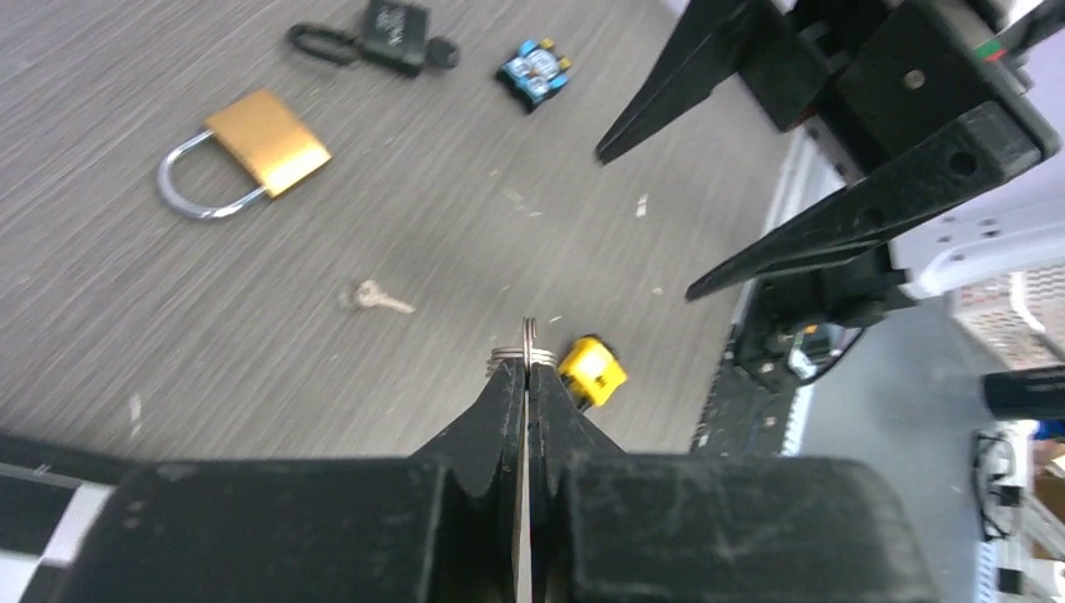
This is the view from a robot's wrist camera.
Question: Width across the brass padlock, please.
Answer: 6.1 cm

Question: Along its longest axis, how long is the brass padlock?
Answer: 10.2 cm

